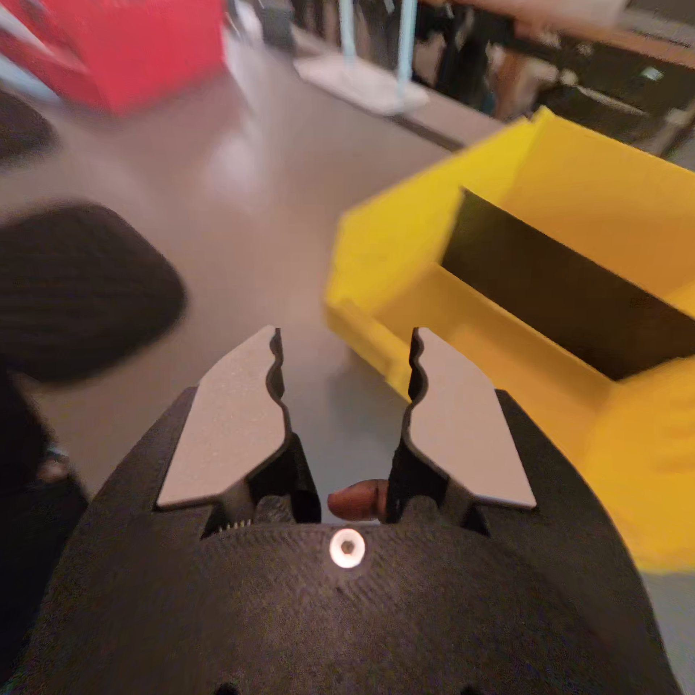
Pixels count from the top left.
How much distance lies between the yellow bin seen at x=432, y=300 and the surface at x=232, y=531, point to point?
Around 252 millimeters.
Depth check: which is nearer the camera, the surface at x=581, y=470 or the surface at x=1, y=224?
It looks like the surface at x=581, y=470 is nearer.
How much farther than the surface at x=232, y=531 is the surface at x=651, y=325 from the camera?
Just about 145 millimeters.
